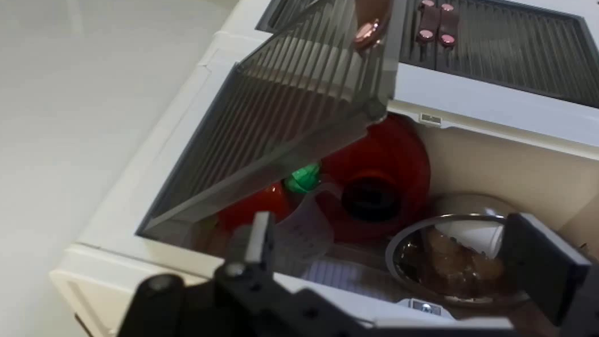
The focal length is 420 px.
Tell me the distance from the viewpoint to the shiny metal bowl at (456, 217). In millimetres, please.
Around 462 mm
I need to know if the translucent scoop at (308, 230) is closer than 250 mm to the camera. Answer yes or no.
No
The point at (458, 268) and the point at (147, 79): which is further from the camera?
The point at (147, 79)
